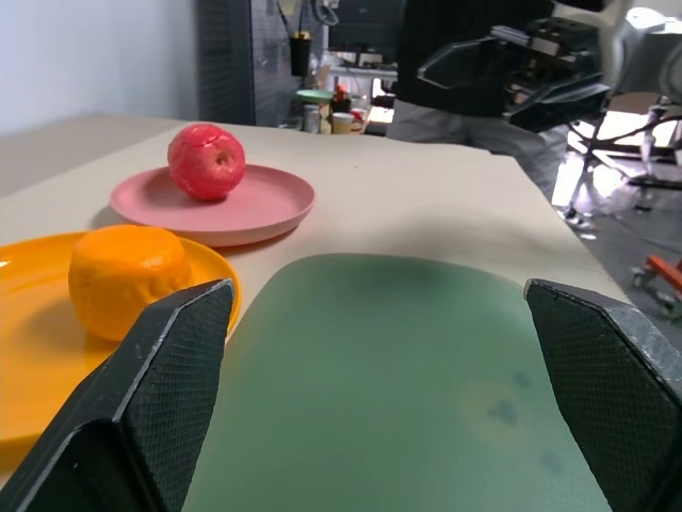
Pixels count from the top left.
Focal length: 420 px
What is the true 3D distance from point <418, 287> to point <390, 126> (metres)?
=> About 0.723 m.
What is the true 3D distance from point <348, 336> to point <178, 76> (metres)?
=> About 1.034 m.
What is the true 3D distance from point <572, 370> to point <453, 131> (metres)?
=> About 0.903 m.
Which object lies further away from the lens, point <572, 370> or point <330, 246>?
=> Point <330, 246>.
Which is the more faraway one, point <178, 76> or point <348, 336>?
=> Point <178, 76>.
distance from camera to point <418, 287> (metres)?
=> About 0.319 m.
